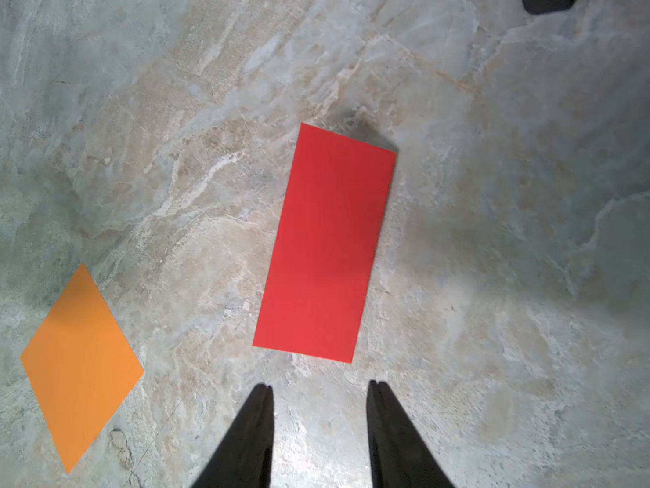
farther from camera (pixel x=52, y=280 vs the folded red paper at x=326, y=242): pixel x=52, y=280
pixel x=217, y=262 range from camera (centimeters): 21.1
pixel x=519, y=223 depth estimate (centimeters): 15.5
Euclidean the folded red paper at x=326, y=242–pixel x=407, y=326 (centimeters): 6.3
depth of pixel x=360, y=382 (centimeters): 17.4
